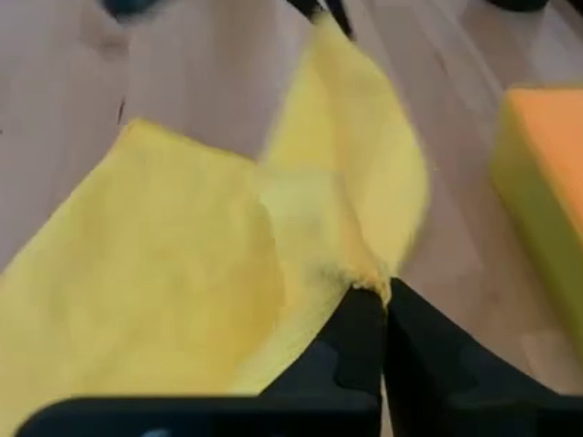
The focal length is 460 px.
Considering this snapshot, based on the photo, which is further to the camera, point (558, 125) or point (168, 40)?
point (168, 40)

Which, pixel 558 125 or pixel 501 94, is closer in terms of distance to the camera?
pixel 558 125

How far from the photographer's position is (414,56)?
42.5 cm

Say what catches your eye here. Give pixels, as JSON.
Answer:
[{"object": "towel", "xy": [365, 281]}]

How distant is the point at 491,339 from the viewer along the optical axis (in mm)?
266

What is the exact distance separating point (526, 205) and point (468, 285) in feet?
0.22

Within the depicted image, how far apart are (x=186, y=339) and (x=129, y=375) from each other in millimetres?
34

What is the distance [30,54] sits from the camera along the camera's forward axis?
432 mm

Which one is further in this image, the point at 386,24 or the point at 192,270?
the point at 386,24

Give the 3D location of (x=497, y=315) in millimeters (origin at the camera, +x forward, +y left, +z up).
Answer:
(275, -129, -61)

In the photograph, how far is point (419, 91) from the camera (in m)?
0.40

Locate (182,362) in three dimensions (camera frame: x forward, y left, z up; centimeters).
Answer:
(26.7, 6.0, -8.1)

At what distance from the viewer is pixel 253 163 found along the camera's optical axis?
34.9 centimetres

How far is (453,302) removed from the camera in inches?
11.08

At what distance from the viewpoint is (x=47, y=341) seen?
278mm

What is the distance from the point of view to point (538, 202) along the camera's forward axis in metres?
0.28

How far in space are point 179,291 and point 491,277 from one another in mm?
199

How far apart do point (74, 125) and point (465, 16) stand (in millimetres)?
385
